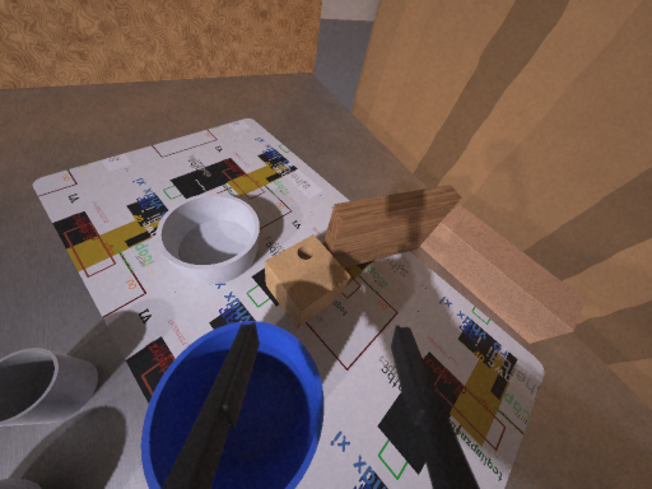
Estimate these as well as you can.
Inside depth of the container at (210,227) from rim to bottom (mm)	42
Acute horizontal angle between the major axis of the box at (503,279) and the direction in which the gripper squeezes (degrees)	48
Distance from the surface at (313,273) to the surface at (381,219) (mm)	92
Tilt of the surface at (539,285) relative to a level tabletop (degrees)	0
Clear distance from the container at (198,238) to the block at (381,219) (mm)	78
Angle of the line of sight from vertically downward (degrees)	36
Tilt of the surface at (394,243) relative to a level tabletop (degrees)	90
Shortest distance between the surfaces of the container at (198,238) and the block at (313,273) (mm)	26
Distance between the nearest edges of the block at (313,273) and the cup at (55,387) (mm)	173
